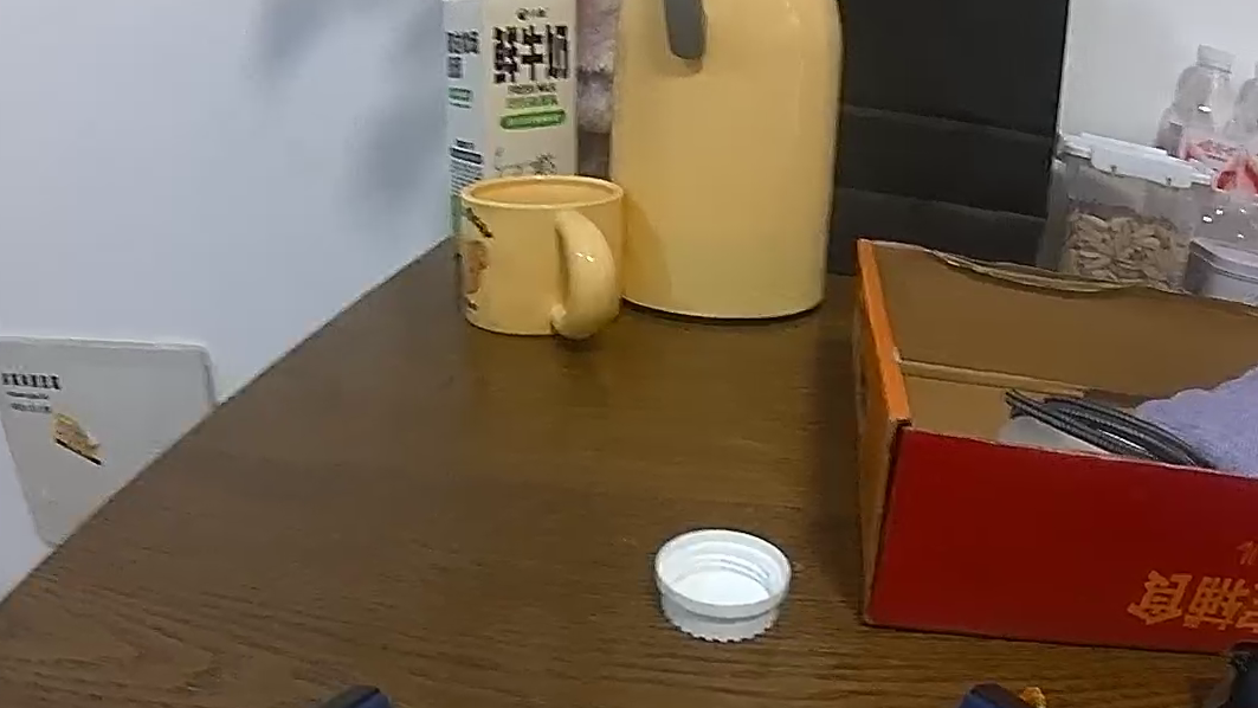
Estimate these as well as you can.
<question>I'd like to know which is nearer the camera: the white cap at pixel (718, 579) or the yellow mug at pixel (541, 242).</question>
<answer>The white cap</answer>
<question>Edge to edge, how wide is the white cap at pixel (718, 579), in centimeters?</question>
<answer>4.0 cm</answer>
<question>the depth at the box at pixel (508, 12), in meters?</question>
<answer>0.524 m</answer>
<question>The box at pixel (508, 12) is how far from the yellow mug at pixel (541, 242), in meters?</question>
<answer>0.196 m</answer>
